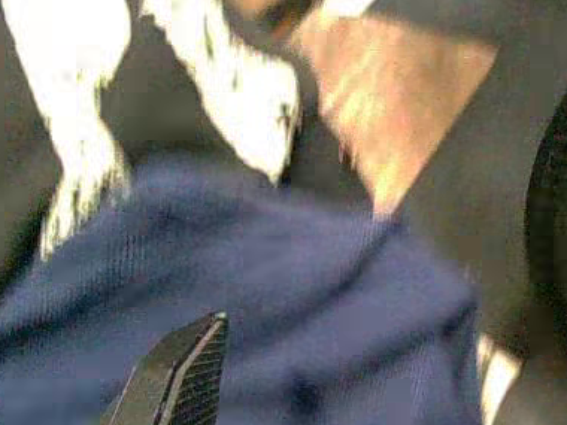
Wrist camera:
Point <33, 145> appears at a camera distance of 17.2 cm.
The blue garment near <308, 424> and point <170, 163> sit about 7.7 cm from each other.
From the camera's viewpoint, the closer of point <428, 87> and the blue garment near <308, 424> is the blue garment near <308, 424>.
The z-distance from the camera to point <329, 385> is 14.9 cm.
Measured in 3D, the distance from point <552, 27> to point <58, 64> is 87.9 cm.
